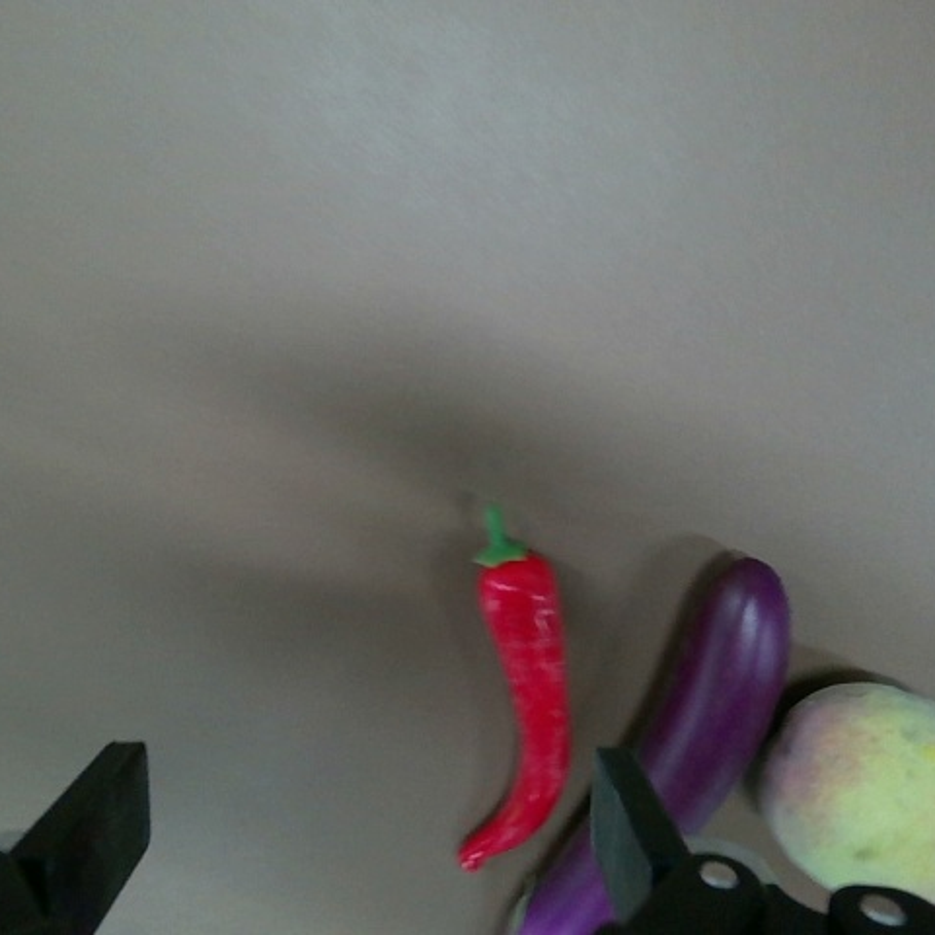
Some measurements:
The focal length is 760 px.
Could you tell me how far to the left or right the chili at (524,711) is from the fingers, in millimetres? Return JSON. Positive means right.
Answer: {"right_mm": 52}
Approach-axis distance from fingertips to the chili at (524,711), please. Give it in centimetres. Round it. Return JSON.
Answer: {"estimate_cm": 14}
